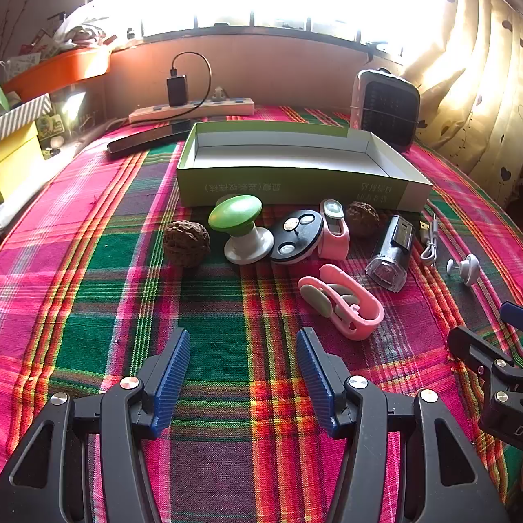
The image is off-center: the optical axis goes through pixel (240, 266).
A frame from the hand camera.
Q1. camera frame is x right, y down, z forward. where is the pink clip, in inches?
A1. (2.1, 0.6, 4.8)

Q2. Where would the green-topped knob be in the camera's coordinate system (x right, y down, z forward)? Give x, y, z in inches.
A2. (-0.1, -0.9, 5.4)

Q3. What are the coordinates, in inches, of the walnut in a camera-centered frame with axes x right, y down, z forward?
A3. (-1.3, -0.6, 5.6)

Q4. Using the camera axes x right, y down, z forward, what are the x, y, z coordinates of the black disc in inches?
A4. (1.3, -0.8, 6.0)

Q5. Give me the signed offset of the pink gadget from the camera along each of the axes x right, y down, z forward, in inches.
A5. (2.5, -1.1, 6.4)

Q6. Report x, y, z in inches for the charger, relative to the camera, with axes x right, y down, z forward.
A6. (-5.1, -14.0, 15.6)

